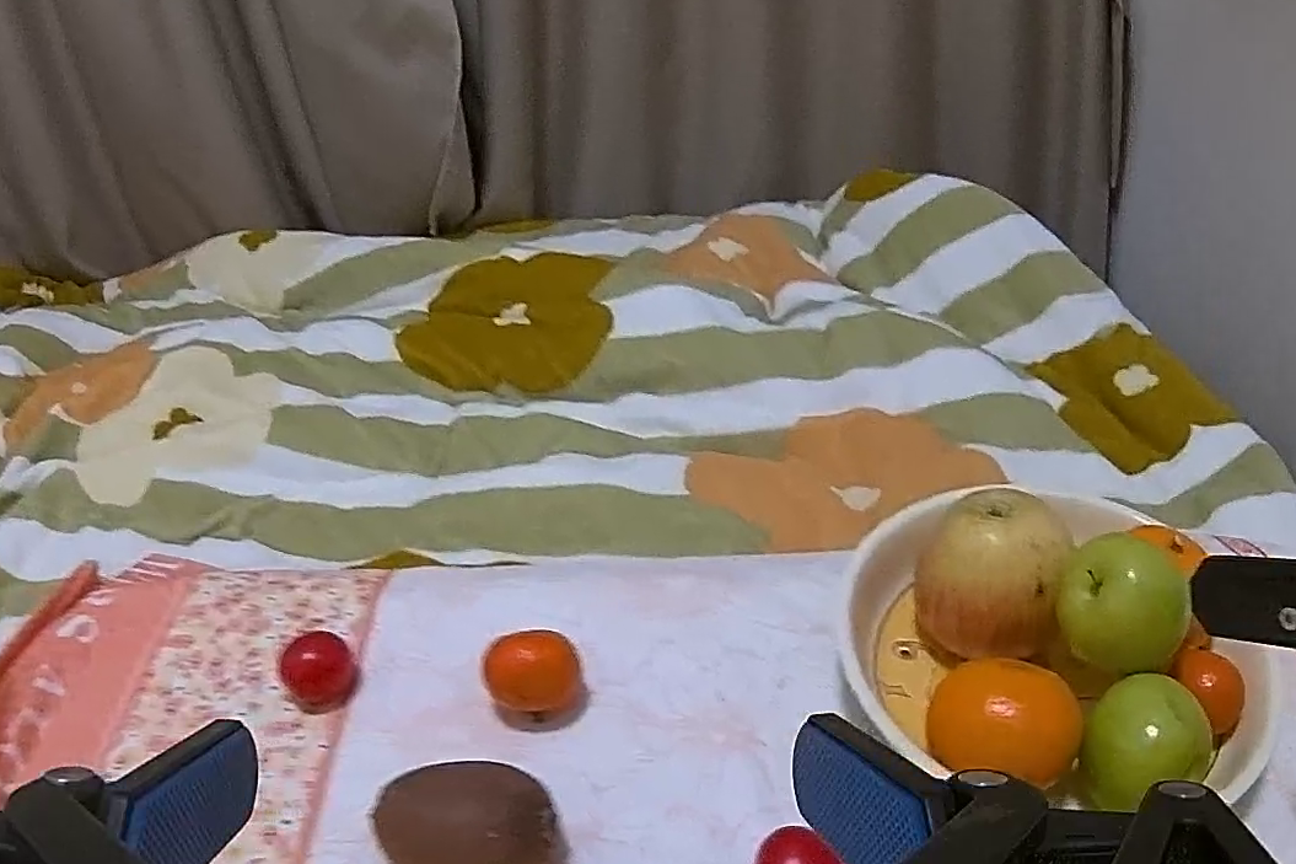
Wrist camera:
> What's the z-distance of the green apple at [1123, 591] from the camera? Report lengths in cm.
Maybe 27.3 centimetres.
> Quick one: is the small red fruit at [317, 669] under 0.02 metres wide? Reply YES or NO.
NO
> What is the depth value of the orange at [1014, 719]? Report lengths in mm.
The camera is 269 millimetres from the orange at [1014, 719].
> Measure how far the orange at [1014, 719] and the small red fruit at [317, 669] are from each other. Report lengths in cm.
I get 27.1 centimetres.
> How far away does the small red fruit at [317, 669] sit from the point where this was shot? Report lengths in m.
Estimated at 0.376 metres.
